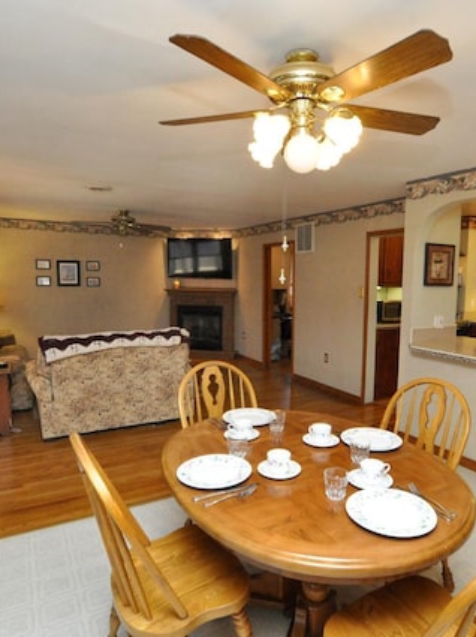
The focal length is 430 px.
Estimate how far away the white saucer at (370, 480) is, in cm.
157.3
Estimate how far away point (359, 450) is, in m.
1.69
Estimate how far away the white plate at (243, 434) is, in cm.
194.2
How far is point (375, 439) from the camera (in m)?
2.00
